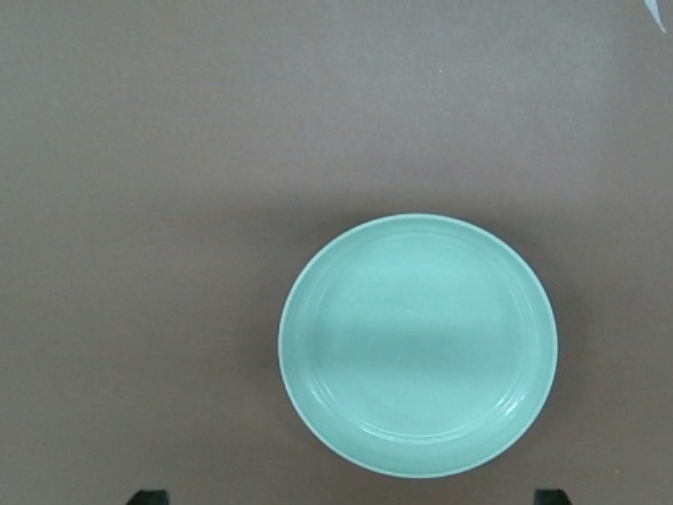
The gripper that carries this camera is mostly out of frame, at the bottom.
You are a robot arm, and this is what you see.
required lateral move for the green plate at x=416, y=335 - right
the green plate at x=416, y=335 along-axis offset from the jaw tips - 29 cm
